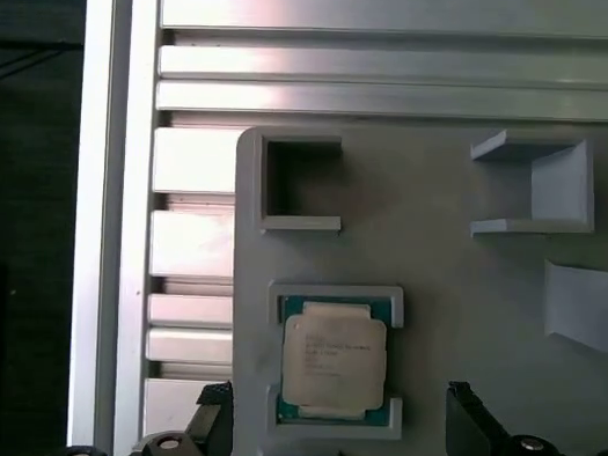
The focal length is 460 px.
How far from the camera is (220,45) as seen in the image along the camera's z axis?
0.722 ft

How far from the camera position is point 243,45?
0.721ft

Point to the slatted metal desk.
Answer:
(405,4)

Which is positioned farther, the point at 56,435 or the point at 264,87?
the point at 56,435

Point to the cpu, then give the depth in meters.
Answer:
[335, 357], 0.193 meters

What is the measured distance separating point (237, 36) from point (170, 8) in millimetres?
35

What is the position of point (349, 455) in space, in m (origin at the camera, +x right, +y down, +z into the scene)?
(0.020, 0.102, 0.208)

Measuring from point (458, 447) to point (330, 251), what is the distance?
0.102 metres

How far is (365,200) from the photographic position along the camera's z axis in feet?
0.686

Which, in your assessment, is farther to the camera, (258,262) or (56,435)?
(56,435)

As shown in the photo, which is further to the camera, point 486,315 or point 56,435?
point 56,435

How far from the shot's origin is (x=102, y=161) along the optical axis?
22.1 centimetres

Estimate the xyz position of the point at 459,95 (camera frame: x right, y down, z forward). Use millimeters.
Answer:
(73, -62, 213)

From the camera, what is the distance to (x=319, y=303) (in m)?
0.196

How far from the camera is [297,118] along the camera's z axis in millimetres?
218

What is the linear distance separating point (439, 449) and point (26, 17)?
4.301 feet

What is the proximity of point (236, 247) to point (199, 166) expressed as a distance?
0.043 meters

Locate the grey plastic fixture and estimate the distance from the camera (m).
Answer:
[463,304], 0.207 m

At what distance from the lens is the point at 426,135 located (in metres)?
0.208

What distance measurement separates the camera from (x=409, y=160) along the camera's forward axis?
208 mm
